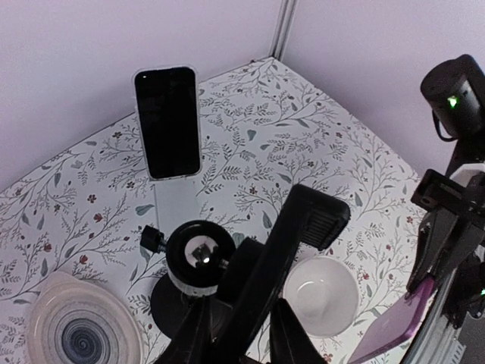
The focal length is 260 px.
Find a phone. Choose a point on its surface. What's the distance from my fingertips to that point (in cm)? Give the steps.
Where the fingertips would meet: at (241, 309), depth ≈ 9.4 cm
Phone: at (167, 105), depth ≈ 28.6 cm
Ahead = object depth - fingertip depth = 28.6 - 9.4 = 19.2 cm
Right of the fingertips ≈ -8.5 cm
Down from the fingertips ≈ -13.7 cm
Distance = √(ahead² + right² + down²) = √(19.2² + (-8.5)² + (-13.7)²) = 25.1 cm
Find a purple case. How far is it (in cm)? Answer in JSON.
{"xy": [398, 324], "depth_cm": 17.0}
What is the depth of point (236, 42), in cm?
59.7
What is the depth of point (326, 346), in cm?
31.7
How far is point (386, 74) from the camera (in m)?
0.525
